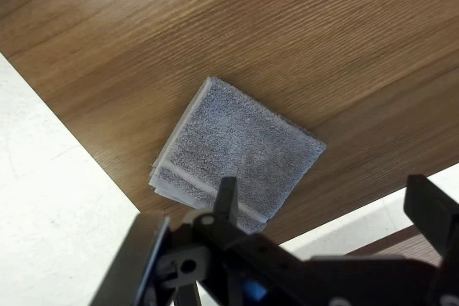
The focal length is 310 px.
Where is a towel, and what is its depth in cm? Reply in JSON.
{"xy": [233, 139], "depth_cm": 36.6}
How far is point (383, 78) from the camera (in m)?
0.377
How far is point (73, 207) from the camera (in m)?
1.187
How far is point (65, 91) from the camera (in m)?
0.354
